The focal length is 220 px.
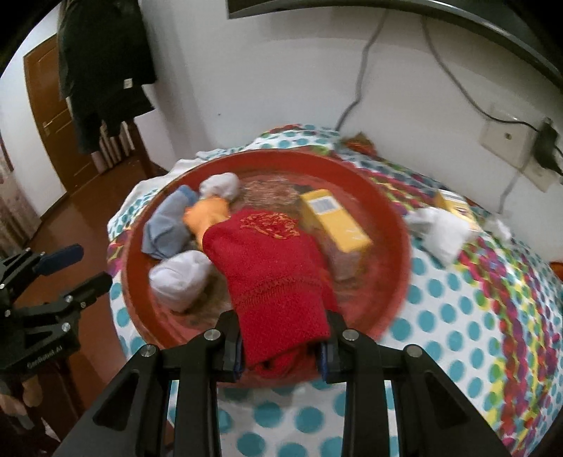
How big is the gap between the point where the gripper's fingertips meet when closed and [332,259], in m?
0.090

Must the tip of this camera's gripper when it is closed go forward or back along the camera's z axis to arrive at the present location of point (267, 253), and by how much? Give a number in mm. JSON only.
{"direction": "back", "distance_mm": 29}

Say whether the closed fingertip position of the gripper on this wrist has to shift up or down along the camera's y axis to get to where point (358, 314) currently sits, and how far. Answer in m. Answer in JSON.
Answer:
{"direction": "down", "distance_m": 0.037}

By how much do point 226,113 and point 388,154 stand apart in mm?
532

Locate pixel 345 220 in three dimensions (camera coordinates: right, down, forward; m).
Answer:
(0.061, -0.017, 0.201)

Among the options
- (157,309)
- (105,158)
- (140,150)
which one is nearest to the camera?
(157,309)

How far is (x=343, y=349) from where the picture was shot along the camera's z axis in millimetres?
74

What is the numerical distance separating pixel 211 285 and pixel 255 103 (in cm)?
52.7

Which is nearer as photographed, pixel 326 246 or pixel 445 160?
pixel 326 246

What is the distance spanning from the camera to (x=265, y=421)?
0.129 m

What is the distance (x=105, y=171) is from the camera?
1.858 m

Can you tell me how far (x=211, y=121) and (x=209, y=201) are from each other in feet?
2.066

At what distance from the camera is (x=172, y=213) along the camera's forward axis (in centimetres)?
23.7

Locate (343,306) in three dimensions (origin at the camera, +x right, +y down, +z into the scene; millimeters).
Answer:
(60, 66, 197)

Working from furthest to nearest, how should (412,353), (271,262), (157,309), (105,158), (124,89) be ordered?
(105,158) > (124,89) > (157,309) > (271,262) > (412,353)

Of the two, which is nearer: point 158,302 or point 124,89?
point 158,302

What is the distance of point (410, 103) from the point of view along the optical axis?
0.281 metres

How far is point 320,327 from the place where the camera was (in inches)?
3.02

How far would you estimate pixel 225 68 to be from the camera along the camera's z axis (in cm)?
49.0

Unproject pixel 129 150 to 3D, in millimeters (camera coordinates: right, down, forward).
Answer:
(-1808, -1041, 1956)

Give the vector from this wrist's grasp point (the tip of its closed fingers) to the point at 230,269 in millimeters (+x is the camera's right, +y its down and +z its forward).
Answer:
(-25, -21, -28)

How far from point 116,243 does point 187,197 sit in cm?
14.5

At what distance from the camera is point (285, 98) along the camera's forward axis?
45.4cm

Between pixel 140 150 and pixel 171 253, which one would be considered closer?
pixel 171 253

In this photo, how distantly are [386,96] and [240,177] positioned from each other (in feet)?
1.027

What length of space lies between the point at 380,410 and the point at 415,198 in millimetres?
344

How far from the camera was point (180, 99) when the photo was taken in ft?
2.408
